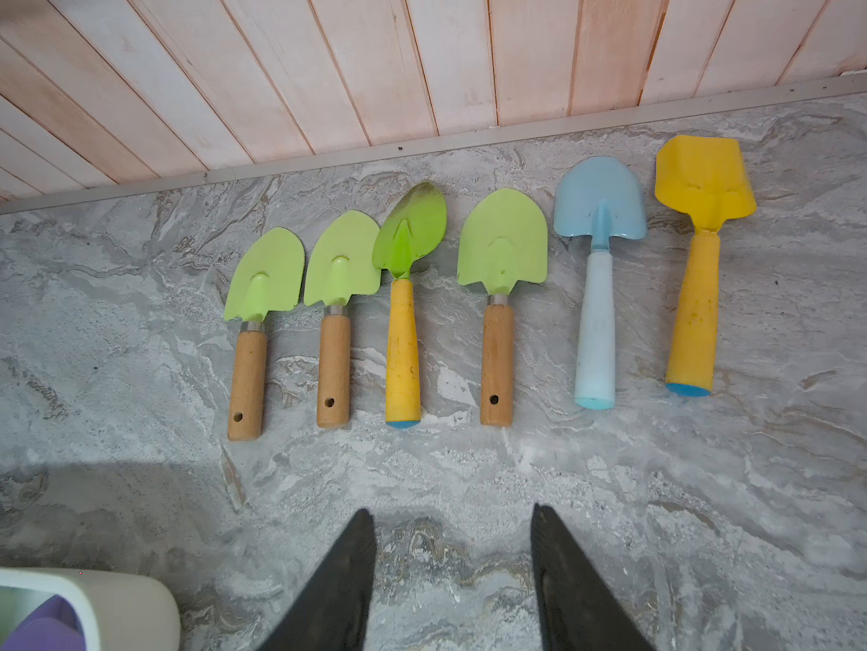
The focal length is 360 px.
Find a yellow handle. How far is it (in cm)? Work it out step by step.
Pixel: (693, 351)
Edges: (688, 395), (703, 230)
Span in the image = sqrt((703 - 688)**2 + (395 - 230)**2) = 166 px
Actual span ~ 10.6 cm
Distance from the camera = focal length * actual span / span in the image = 360 * 10.6 / 166 = 23.0 cm
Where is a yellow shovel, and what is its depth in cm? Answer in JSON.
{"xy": [700, 170], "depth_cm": 26.9}
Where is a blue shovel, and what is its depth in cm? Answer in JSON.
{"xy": [599, 197], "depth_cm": 28.3}
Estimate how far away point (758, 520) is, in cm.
21.4
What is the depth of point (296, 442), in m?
0.28
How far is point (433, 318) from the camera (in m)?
0.30
